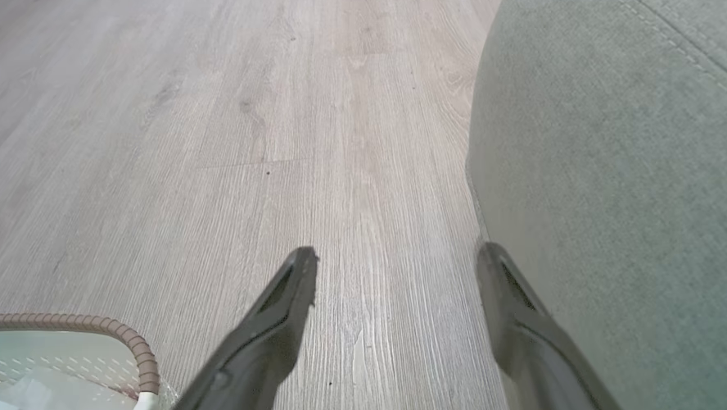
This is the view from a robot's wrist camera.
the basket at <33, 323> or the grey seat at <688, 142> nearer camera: the grey seat
